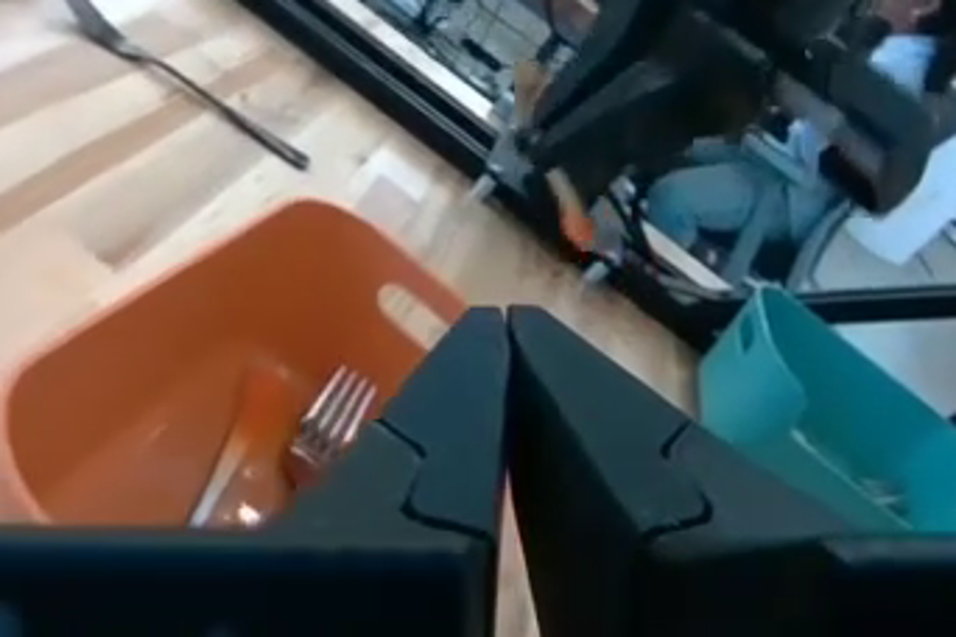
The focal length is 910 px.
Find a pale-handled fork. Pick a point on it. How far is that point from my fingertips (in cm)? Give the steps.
Where the fingertips would meet: at (514, 350), depth ≈ 11.0 cm
Pale-handled fork: at (348, 395), depth ≈ 37.6 cm
Ahead = object depth - fingertip depth = 37.6 - 11.0 = 26.6 cm
Right of the fingertips ≈ -4.4 cm
Down from the fingertips ≈ 6.5 cm
Distance = √(ahead² + right² + down²) = √(26.6² + (-4.4)² + 6.5²) = 27.7 cm
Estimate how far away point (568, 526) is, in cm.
7.6
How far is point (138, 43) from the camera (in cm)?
54.1
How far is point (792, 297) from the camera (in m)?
0.642
